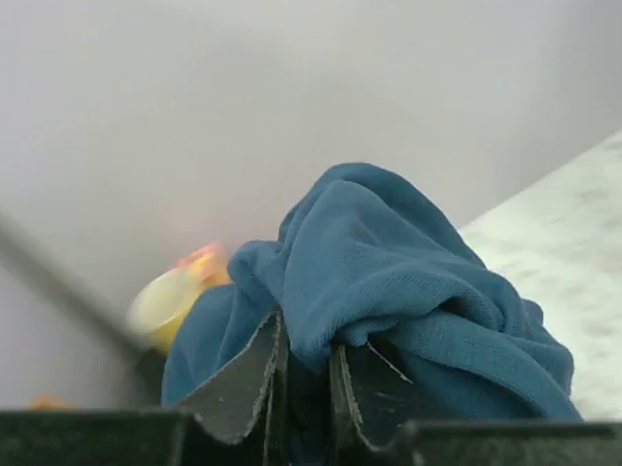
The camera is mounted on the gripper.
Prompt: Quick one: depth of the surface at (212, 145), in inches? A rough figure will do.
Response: Along the camera's viewing axis, the surface at (212, 145) is 26 inches out.

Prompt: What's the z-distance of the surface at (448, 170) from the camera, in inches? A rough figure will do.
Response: In camera coordinates, the surface at (448, 170) has a depth of 32 inches.

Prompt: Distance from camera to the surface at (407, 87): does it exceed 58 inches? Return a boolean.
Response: False

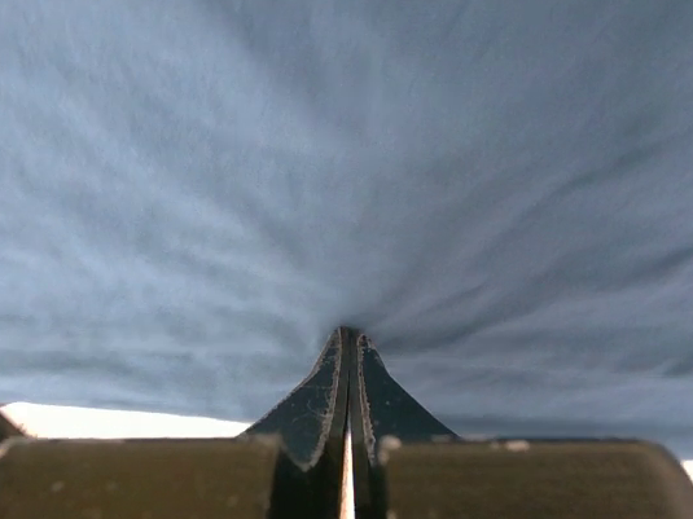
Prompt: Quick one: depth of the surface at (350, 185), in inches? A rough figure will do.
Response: Along the camera's viewing axis, the surface at (350, 185) is 5 inches out.

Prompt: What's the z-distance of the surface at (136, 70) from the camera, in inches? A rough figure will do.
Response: In camera coordinates, the surface at (136, 70) has a depth of 4 inches.

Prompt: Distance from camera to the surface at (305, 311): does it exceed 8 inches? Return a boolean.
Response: False

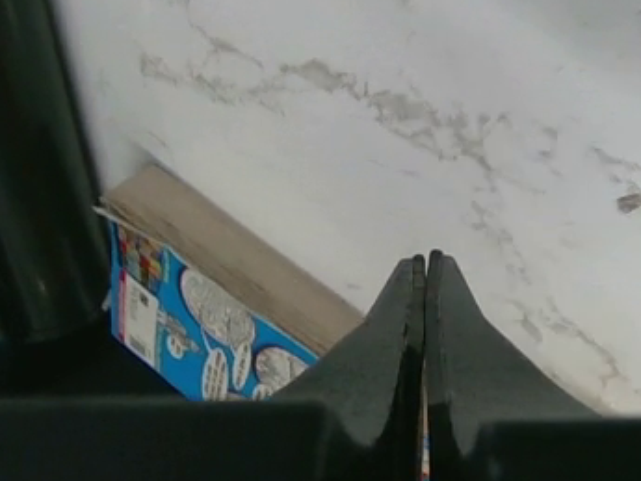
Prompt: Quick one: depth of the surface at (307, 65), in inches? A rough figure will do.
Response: Along the camera's viewing axis, the surface at (307, 65) is 10 inches out.

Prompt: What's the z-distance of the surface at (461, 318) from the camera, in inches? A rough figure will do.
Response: In camera coordinates, the surface at (461, 318) has a depth of 4 inches.

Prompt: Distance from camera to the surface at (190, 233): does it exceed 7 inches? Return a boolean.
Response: True

